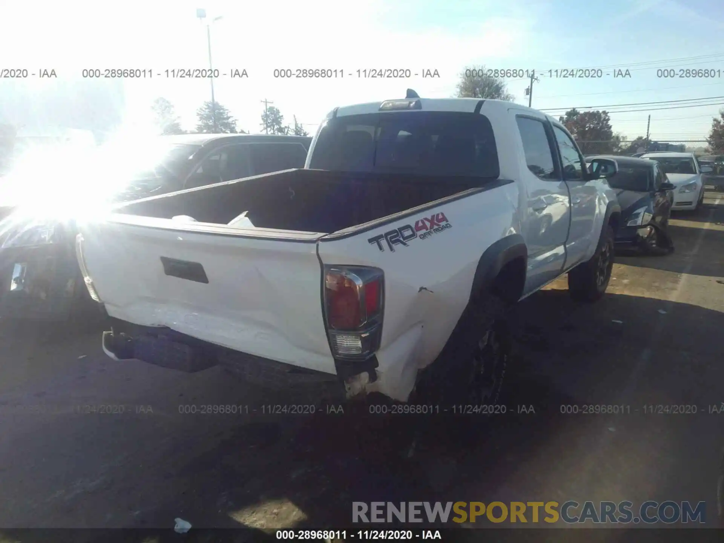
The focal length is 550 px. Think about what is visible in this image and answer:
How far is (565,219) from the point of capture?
484 cm

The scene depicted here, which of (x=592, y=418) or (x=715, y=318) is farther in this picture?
(x=715, y=318)

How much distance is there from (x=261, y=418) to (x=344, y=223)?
63.2 inches

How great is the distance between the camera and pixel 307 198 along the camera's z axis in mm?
4465

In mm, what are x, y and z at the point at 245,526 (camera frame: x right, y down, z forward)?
(-571, 1247, 2701)

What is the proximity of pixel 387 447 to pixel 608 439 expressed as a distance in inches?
55.0

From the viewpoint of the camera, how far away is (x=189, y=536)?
2631mm

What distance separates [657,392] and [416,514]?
2.31 meters

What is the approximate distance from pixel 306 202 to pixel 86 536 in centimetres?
272

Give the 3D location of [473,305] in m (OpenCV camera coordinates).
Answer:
(0.64, 0.19, 3.17)

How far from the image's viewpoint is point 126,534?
2643 mm

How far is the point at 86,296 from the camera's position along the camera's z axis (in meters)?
4.84

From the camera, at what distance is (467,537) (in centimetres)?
267

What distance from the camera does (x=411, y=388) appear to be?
8.93 ft

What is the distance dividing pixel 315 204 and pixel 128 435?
84.5 inches

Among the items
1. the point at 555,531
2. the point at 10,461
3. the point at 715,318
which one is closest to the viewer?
the point at 555,531

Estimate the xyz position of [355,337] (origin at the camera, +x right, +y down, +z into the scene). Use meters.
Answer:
(-0.03, 0.29, 2.38)

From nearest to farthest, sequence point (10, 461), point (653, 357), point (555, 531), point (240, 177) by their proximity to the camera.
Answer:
point (555, 531), point (10, 461), point (653, 357), point (240, 177)

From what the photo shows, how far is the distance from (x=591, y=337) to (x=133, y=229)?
416cm

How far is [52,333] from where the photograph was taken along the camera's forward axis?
5.24 m

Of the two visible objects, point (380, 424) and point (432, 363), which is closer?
point (432, 363)

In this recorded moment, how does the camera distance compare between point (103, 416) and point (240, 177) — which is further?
point (240, 177)

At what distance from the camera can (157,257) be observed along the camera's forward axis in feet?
9.45
